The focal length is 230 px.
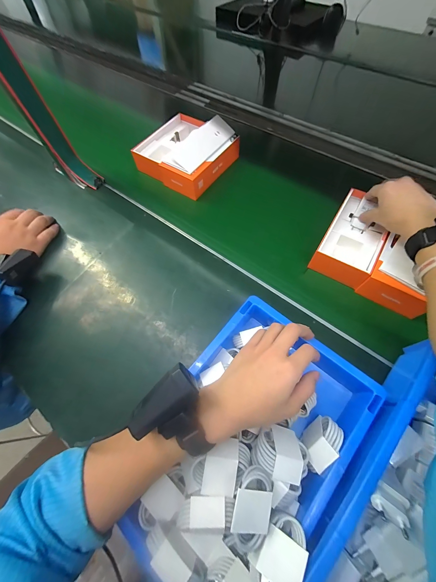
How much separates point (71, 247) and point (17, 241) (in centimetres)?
9.2

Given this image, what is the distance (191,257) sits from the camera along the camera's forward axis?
462 millimetres

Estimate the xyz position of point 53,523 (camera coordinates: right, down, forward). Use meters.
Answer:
(-0.148, 0.209, 0.207)

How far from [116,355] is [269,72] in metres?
1.254

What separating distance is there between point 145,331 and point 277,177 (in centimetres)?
48.6

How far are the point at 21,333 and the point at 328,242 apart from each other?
59.6 cm

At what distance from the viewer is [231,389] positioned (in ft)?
0.798

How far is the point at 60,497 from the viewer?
213 millimetres

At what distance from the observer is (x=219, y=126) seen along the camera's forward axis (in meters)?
0.536

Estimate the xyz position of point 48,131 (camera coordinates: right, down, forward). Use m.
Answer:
(-0.361, -0.340, 0.488)

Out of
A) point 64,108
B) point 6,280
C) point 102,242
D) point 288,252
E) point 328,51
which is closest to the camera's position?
point 6,280

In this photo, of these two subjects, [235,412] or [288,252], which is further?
[288,252]

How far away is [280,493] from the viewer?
0.812 feet

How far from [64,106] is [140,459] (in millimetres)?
835

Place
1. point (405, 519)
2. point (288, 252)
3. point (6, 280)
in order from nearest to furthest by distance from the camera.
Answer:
point (405, 519) < point (6, 280) < point (288, 252)

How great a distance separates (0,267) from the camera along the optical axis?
40.4cm

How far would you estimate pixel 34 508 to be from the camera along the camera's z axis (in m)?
0.212

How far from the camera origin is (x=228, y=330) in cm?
32.8

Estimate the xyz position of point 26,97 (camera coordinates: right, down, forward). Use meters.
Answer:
(-0.362, -0.366, 0.434)

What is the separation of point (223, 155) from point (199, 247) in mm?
243

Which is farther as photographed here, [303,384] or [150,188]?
[150,188]

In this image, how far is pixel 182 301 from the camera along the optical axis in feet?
1.381

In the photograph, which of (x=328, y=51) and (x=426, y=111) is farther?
(x=328, y=51)
